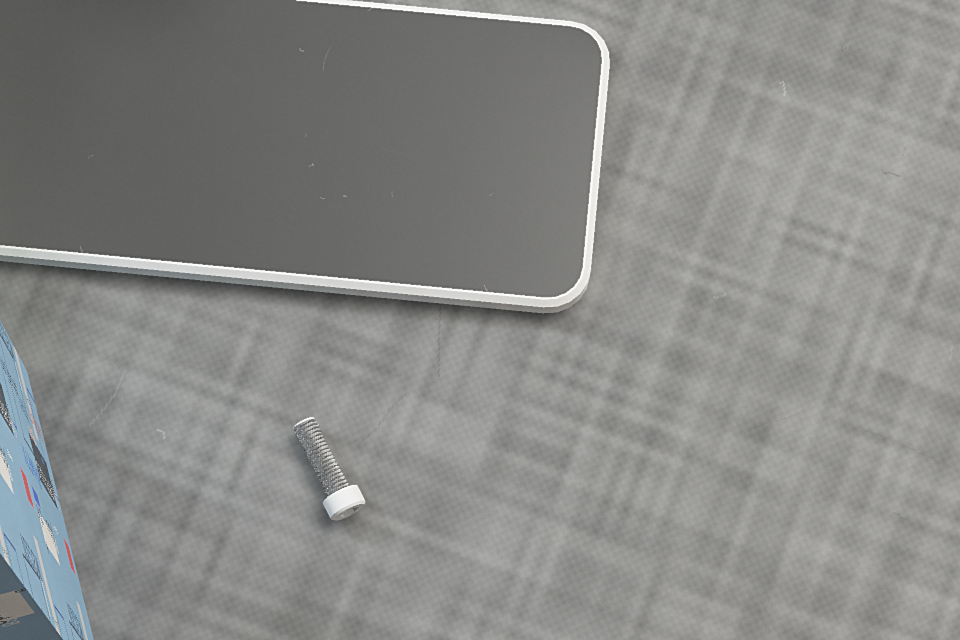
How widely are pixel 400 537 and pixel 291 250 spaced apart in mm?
75

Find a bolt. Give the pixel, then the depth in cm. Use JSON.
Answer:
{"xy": [328, 472], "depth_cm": 68.3}

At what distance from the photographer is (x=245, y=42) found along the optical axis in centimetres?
71.4

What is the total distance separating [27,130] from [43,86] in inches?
0.48

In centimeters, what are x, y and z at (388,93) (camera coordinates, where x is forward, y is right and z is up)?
(71.0, -2.3, 5.6)

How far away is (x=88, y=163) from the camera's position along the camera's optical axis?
2.311 feet

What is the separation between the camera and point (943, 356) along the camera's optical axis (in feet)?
2.296

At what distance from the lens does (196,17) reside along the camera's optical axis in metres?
0.716

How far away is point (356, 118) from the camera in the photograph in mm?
708

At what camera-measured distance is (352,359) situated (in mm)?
699

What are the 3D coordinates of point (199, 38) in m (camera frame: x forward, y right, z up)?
(0.714, -0.070, 0.070)

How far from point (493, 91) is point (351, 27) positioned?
0.039 meters

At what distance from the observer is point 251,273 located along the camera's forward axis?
0.697m

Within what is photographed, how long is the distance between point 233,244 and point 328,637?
0.099 m

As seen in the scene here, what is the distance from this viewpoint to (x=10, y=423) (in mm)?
609
